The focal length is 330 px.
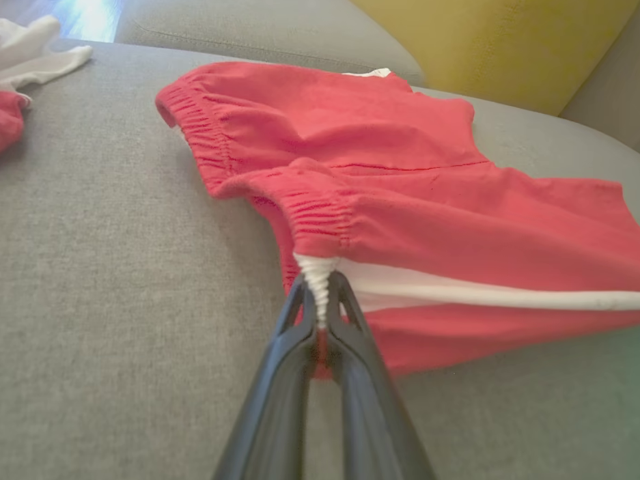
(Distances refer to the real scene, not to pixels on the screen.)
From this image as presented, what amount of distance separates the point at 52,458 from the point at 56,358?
3.4 cm

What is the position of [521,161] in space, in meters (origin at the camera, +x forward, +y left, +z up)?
(0.332, -0.202, 0.079)

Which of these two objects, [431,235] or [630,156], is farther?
[630,156]

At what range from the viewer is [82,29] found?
126.1cm

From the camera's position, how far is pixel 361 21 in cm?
75.5

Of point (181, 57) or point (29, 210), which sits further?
point (181, 57)

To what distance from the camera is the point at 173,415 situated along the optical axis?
0.118 m

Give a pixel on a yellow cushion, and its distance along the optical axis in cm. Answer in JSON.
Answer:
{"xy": [497, 39], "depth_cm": 60.0}

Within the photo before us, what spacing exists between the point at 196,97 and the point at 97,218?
8.0 centimetres

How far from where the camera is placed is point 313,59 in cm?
56.4

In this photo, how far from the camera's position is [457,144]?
0.940 ft

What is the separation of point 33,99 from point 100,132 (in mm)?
61

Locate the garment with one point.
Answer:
(428,198)

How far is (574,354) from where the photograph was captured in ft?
0.613

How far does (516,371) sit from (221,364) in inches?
5.84

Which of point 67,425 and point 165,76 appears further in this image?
point 165,76

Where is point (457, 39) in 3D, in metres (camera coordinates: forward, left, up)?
(0.651, -0.268, 0.390)

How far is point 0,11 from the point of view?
47.43 inches

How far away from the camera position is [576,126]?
0.510 meters
